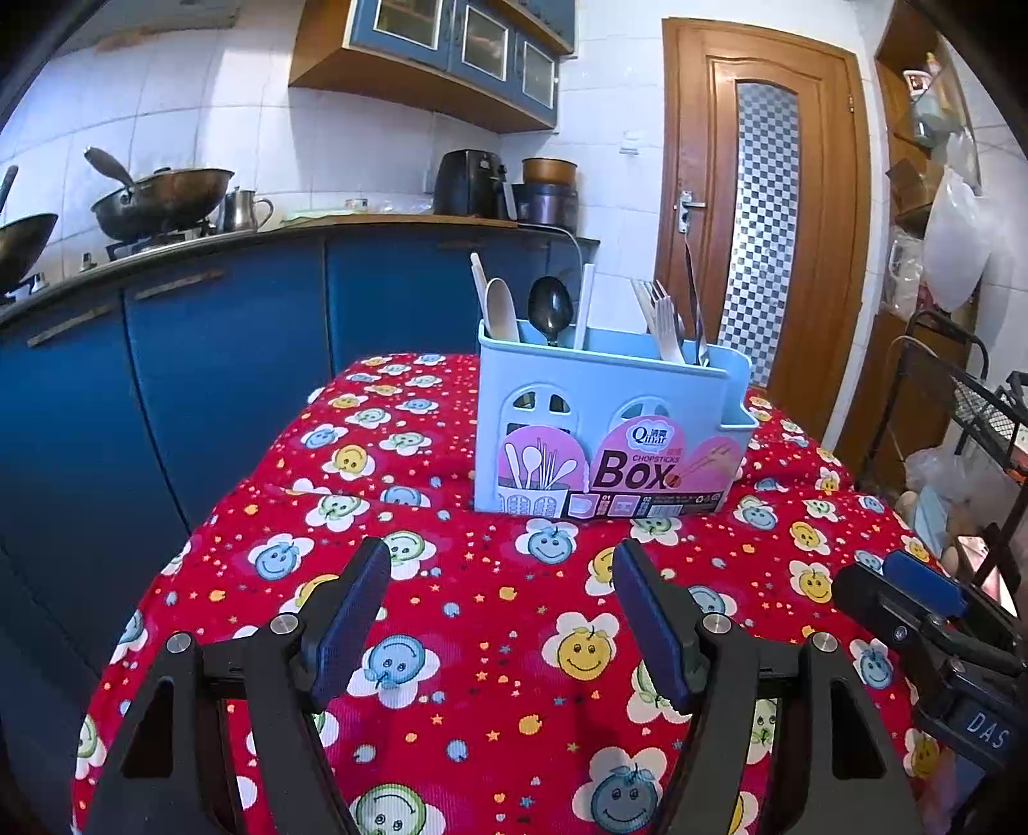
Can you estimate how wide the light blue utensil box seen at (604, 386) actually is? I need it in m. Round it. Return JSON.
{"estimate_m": 0.12}
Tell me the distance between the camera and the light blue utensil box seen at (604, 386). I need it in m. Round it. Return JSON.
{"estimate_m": 0.21}
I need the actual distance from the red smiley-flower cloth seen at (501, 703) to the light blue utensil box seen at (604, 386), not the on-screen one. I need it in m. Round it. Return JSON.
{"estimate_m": 0.16}
